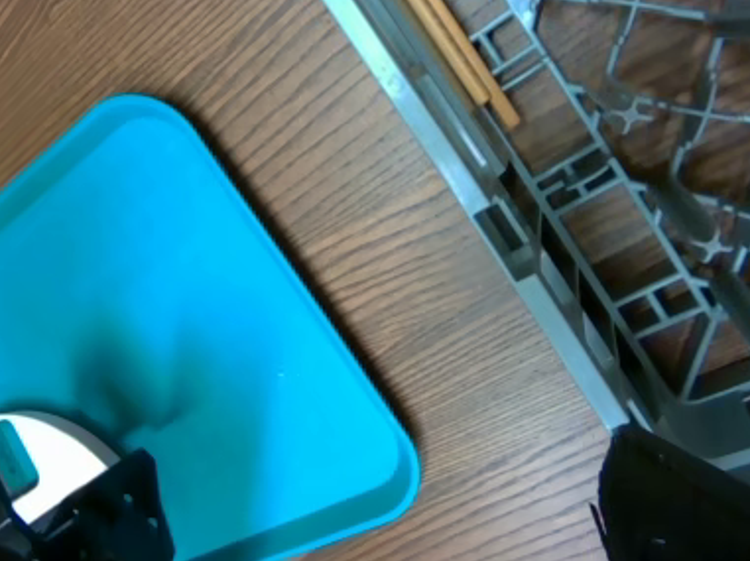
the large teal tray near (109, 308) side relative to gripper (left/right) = Left
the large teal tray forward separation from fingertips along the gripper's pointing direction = 29.2 cm
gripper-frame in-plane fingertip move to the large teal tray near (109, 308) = Left: 12.5 cm, down: 15.7 cm
